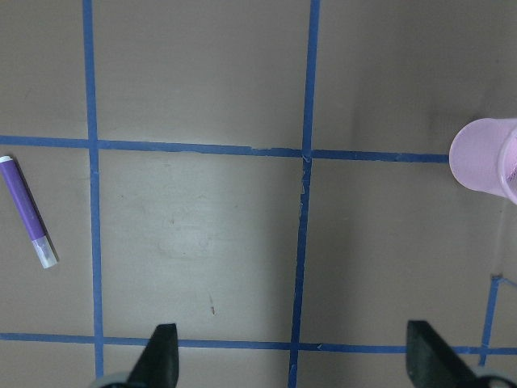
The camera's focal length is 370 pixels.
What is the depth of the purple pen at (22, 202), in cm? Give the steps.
Actual span ~ 13.3 cm
Edge pixels: (3, 157), (50, 266)
Span in pixels = sqrt((50 - 3)**2 + (266 - 157)**2) = 119 px
Depth = focal length * actual span / span in pixels = 370 * 13.3 / 119 = 41.4 cm
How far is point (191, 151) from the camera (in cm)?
42.4
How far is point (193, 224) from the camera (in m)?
0.439
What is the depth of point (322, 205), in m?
0.438
